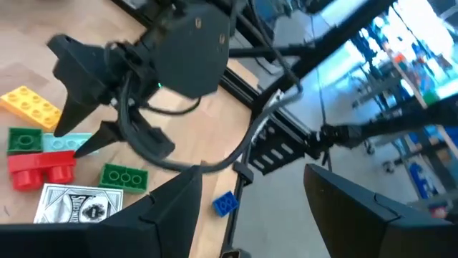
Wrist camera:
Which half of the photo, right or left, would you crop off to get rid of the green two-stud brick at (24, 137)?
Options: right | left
left
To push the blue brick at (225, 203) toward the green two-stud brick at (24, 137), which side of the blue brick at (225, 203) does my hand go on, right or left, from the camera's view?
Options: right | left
right
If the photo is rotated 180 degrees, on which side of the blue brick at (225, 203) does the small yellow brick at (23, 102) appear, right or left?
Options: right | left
right
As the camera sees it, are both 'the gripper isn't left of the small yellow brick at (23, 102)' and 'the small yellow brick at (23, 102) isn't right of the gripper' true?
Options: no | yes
yes
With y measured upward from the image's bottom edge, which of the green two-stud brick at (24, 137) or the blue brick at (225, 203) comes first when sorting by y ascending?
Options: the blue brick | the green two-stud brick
the blue brick
